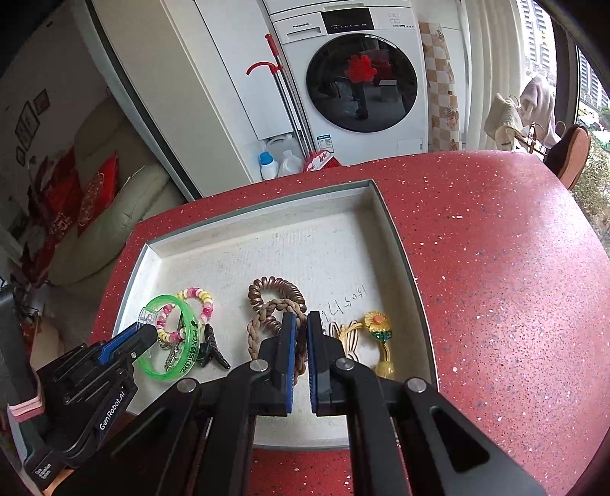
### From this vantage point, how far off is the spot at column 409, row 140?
about 38.2 in

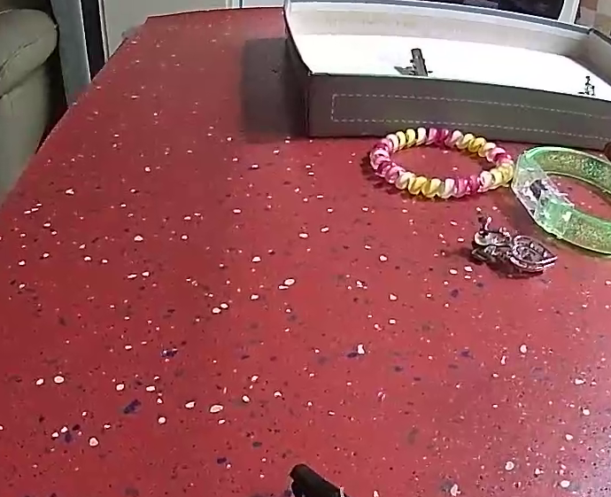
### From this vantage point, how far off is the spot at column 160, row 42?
about 18.1 in

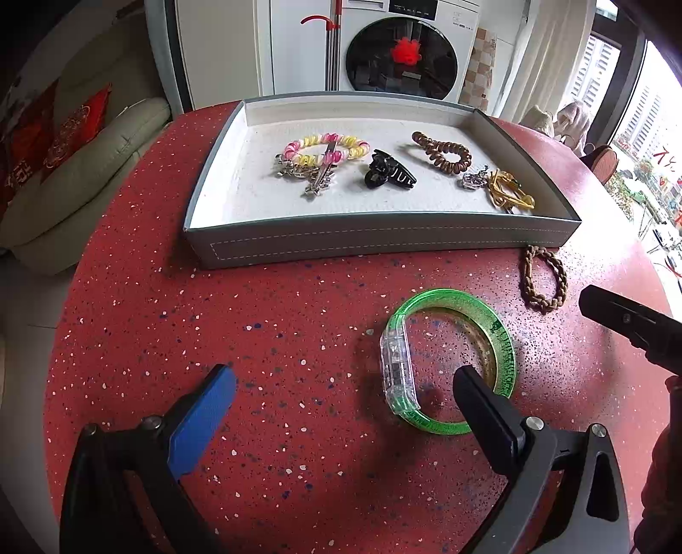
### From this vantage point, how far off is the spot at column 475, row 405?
about 3.3 in

